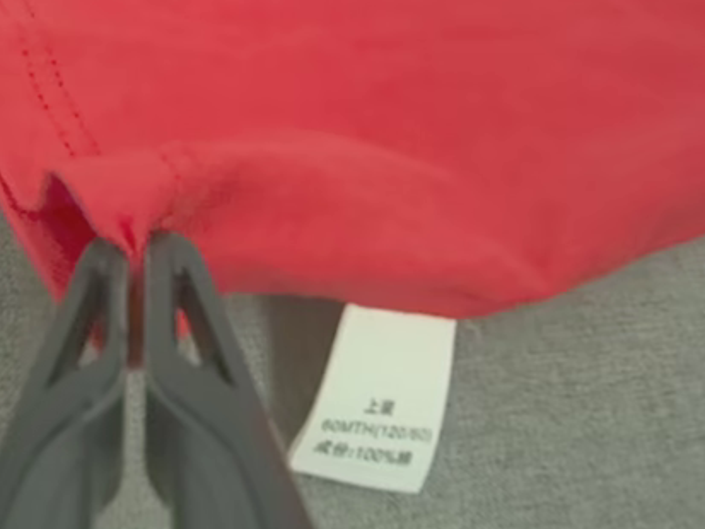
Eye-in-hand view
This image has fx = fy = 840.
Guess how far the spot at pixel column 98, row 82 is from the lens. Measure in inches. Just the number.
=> 5.6
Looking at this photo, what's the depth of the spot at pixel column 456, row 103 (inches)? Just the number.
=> 7.2
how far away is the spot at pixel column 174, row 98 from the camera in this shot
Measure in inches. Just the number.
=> 5.8
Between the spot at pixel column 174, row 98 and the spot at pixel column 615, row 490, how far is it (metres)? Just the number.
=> 0.111
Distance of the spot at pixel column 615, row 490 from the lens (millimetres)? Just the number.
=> 179
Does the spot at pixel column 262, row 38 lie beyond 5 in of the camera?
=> Yes.
